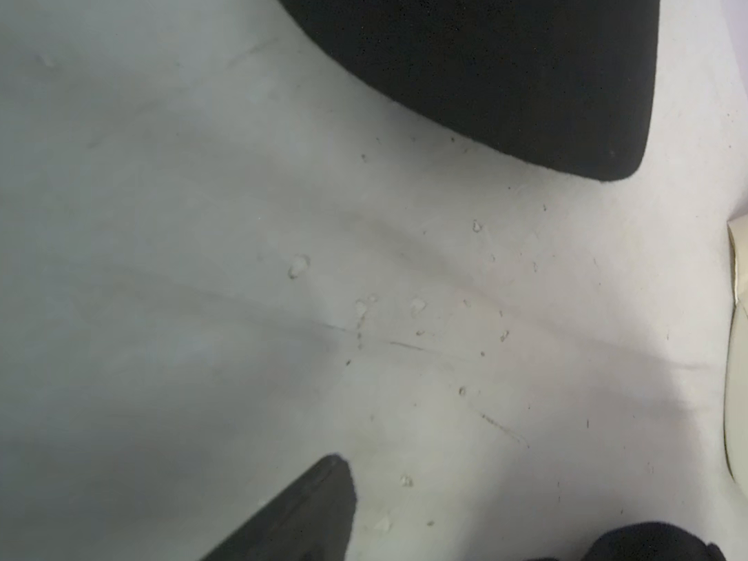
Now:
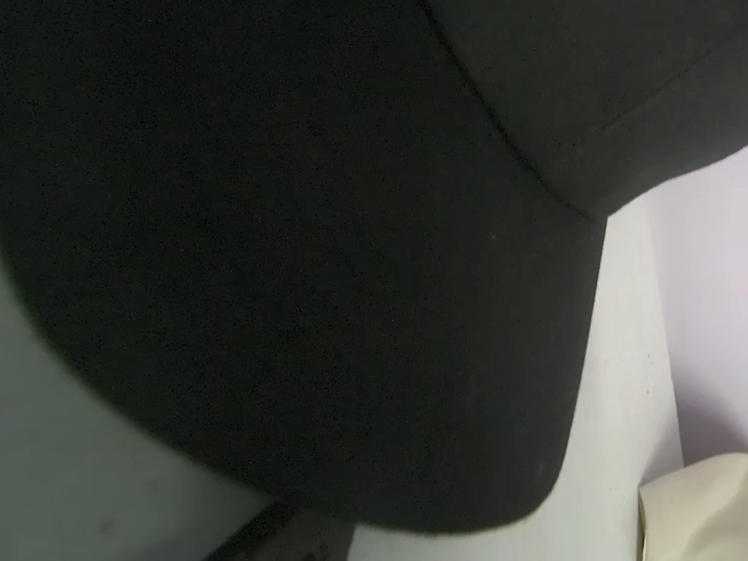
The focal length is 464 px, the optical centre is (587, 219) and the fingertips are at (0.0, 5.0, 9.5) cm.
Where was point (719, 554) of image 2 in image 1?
out of view
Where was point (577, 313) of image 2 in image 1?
[639, 44]
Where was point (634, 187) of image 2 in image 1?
out of view
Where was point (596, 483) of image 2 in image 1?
[682, 209]
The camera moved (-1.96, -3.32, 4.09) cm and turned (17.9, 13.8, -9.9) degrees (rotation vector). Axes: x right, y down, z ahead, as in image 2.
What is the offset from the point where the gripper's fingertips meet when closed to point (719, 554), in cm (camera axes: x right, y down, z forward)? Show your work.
In image 1: out of view, so can't triangulate
Depth by eye ≈ 26.0 cm
Right of the camera ≈ 7.4 cm
Down from the camera ≈ 17.6 cm
Offset = (right, down, depth) - fingertips = (7.4, 17.6, 26.0) - (0.0, 5.0, 9.5) = (7.4, 12.6, 16.5) cm
Between the fingers? no
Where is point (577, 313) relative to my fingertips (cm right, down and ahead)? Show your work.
In image 1: (639, 44)
Lens distortion: small, but non-square pixels can throw off triangulation
Depth by eye ≈ 15.6 cm
Right of the camera ≈ -0.3 cm
Down from the camera ≈ 3.0 cm
Offset = (right, down, depth) - fingertips = (-0.3, 3.0, 15.6) - (0.0, 5.0, 9.5) = (-0.3, -2.0, 6.1) cm
Between the fingers? no
